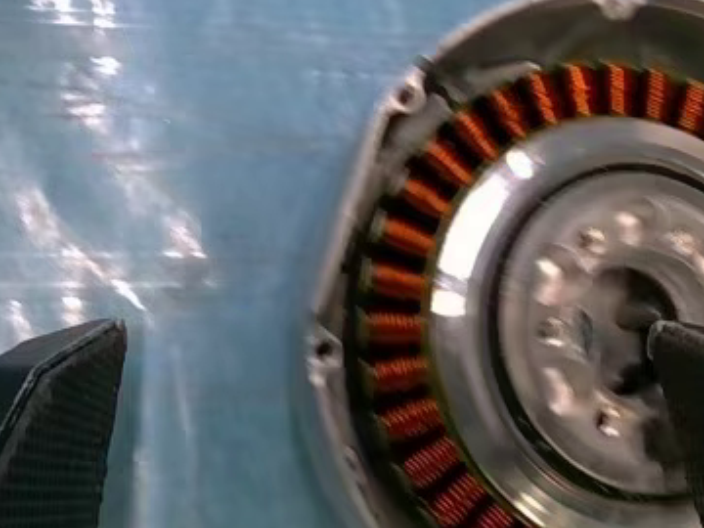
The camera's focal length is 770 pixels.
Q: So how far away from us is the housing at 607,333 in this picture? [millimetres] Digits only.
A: 109
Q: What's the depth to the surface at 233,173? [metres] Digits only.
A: 0.124
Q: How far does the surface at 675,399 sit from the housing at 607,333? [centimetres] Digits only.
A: 1.6
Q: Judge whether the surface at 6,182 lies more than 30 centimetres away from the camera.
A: no
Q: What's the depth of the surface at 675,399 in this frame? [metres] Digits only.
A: 0.095
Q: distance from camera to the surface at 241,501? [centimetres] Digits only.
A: 11.6
